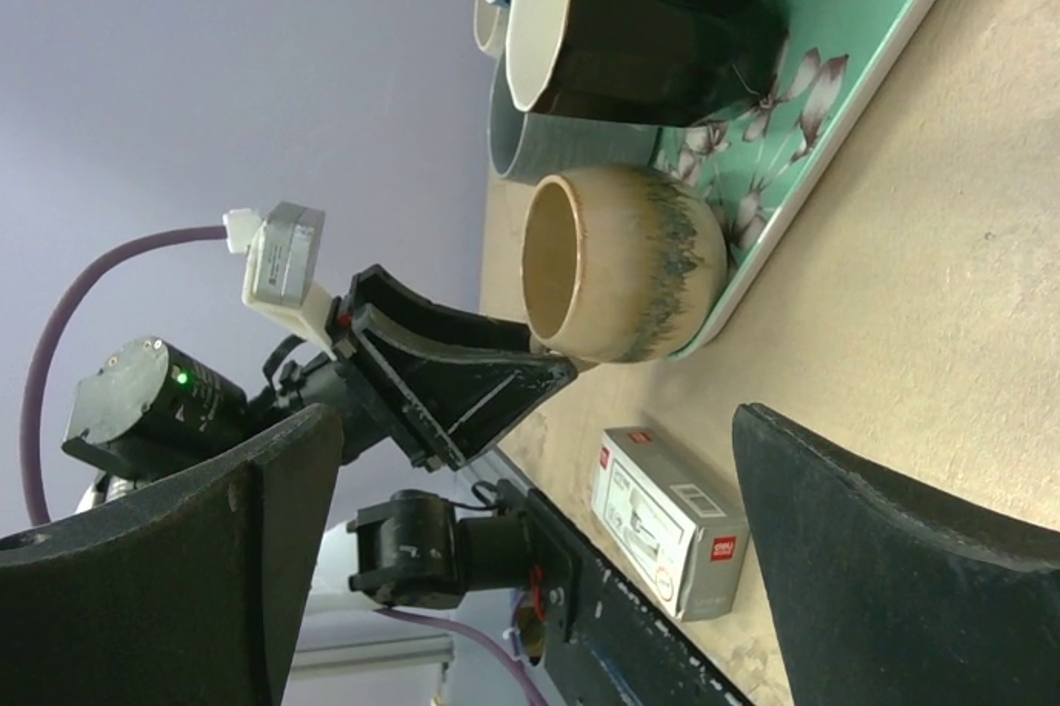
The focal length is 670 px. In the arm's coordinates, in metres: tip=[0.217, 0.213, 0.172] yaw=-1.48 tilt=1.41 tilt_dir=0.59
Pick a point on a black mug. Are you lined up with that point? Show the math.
Black mug: at (642, 45)
Spot straight below the gripper: (1039, 422)
Gap right in the image: about -0.084 m
Gap up in the image: about 0.157 m
Image right, in the arm's axes = (cos(yaw), sin(yaw)) = (cos(-1.48), sin(-1.48)) = (0.091, -0.996)
Image up, in the arm's axes = (-sin(yaw), cos(yaw)) = (0.996, 0.091)
Move = gap right * image right + gap up * image up = -0.084 * (0.091, -0.996) + 0.157 * (0.996, 0.091) = (0.149, 0.098) m
Target = tip + move = (0.217, 0.213) + (0.149, 0.098) = (0.366, 0.311) m
Length of the move = sqrt(0.149^2 + 0.098^2) = 0.178 m
Lined up (within 0.02 m)? 0.178 >= 0.02, so no
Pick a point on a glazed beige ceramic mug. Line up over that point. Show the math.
Glazed beige ceramic mug: at (623, 245)
Spot straight below the gripper: (1039, 422)
Gap right in the image: about -0.120 m
Gap up in the image: about 0.083 m
Image right, in the arm's axes = (cos(yaw), sin(yaw)) = (cos(-1.48), sin(-1.48)) = (0.091, -0.996)
Image up, in the arm's axes = (-sin(yaw), cos(yaw)) = (0.996, 0.091)
Move = gap right * image right + gap up * image up = -0.120 * (0.091, -0.996) + 0.083 * (0.996, 0.091) = (0.072, 0.127) m
Target = tip + move = (0.217, 0.213) + (0.072, 0.127) = (0.289, 0.340) m
Length of the move = sqrt(0.072^2 + 0.127^2) = 0.146 m
Lined up before the move (within 0.02 m)? 0.146 >= 0.02, so no
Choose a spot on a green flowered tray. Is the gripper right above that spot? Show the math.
Green flowered tray: at (750, 160)
Spot straight below the gripper: (1039, 422)
Gap right in the image: about -0.118 m
Gap up in the image: about 0.132 m
Image right, in the arm's axes = (cos(yaw), sin(yaw)) = (cos(-1.48), sin(-1.48)) = (0.091, -0.996)
Image up, in the arm's axes = (-sin(yaw), cos(yaw)) = (0.996, 0.091)
Move = gap right * image right + gap up * image up = -0.118 * (0.091, -0.996) + 0.132 * (0.996, 0.091) = (0.121, 0.130) m
Target = tip + move = (0.217, 0.213) + (0.121, 0.130) = (0.338, 0.343) m
Length of the move = sqrt(0.121^2 + 0.130^2) = 0.178 m
Lined up (within 0.02 m)? 0.178 >= 0.02, so no
